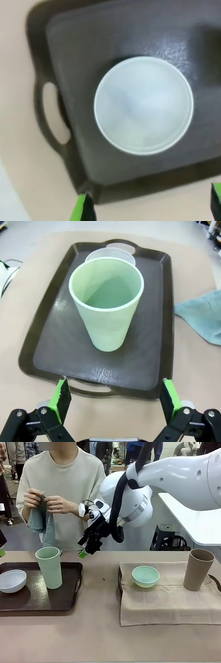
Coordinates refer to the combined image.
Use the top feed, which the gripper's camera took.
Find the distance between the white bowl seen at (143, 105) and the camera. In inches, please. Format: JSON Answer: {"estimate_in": 11.9}
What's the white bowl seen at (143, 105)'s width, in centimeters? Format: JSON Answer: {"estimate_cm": 12.5}
